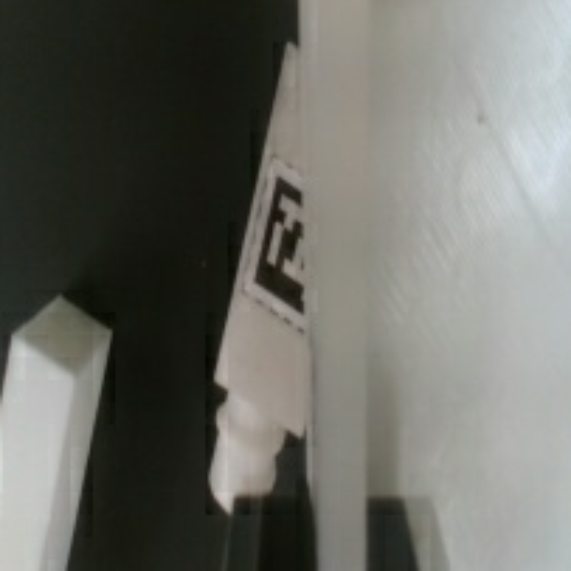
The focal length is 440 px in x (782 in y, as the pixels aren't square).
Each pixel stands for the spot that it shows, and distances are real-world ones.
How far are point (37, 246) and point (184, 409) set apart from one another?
63mm

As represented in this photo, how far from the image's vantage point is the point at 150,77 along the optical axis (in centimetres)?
15.9

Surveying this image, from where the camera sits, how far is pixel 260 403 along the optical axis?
0.145 metres

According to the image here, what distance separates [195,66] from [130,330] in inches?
2.39

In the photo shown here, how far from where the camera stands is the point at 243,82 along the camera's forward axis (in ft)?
0.521

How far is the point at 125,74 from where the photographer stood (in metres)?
0.159

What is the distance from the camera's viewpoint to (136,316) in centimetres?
16.9

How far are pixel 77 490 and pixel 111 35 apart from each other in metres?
0.097

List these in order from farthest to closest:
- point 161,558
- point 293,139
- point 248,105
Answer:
point 161,558, point 248,105, point 293,139

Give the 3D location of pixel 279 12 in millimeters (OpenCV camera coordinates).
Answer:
(-2, -54, 156)

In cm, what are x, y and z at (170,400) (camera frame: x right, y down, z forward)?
(-4.5, 2.5, 17.4)

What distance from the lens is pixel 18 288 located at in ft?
0.553

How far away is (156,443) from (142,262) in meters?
0.041

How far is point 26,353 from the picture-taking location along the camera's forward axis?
0.475 ft

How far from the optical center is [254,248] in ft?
0.458

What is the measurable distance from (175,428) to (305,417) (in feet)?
0.190

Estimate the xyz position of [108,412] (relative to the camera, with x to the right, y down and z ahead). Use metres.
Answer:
(-0.068, 0.028, 0.175)

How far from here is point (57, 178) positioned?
0.163 m

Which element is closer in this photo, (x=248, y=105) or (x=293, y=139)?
(x=293, y=139)

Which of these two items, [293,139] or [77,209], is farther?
[77,209]

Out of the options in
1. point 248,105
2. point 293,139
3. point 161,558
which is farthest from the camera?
point 161,558

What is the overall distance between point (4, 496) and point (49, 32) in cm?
8.9

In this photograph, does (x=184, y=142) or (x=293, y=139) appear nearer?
(x=293, y=139)
